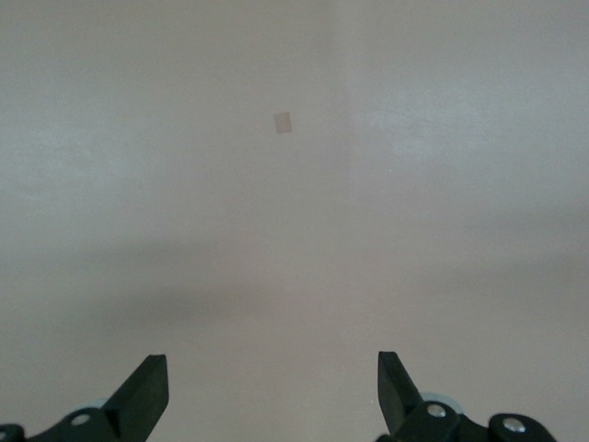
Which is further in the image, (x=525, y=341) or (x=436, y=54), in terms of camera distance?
(x=525, y=341)

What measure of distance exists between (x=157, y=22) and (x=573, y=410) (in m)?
0.900

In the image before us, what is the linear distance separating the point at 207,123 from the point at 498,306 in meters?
0.538

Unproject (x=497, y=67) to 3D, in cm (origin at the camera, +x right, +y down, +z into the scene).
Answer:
(29.6, -23.3, 52.3)

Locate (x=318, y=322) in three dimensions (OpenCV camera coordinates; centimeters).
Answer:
(3.4, 15.6, 56.9)

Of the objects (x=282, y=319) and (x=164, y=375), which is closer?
(x=164, y=375)

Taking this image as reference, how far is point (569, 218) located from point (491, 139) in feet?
0.587

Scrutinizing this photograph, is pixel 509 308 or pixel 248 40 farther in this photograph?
pixel 509 308

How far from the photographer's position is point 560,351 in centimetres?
58.3

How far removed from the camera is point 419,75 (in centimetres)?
52.3

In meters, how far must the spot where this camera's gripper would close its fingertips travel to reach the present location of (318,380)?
0.462

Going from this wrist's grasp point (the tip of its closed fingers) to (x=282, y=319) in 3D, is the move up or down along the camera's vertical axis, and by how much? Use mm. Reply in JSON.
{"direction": "down", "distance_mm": 89}

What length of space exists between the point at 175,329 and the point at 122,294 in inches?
3.88

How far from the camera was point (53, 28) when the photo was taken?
19.88 inches

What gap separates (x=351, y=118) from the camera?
52.9cm

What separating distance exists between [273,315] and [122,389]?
17.89 inches

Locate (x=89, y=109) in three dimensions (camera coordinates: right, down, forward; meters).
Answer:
(-0.305, -0.170, 0.520)

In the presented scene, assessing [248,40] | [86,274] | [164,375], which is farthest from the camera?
[86,274]

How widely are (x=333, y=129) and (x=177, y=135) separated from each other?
0.763ft

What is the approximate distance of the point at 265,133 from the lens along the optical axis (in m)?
0.530

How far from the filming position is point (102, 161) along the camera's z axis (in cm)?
53.0

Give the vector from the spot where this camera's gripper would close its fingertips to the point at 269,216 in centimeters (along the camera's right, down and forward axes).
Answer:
(-3.3, -7.5, 38.1)

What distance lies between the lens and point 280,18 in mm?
509

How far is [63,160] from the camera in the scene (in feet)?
1.735

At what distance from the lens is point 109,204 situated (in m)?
0.539

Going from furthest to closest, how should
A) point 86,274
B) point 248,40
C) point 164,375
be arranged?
1. point 86,274
2. point 248,40
3. point 164,375

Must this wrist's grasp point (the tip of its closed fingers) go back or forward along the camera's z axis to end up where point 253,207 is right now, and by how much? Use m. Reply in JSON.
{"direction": "forward", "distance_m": 0.379}
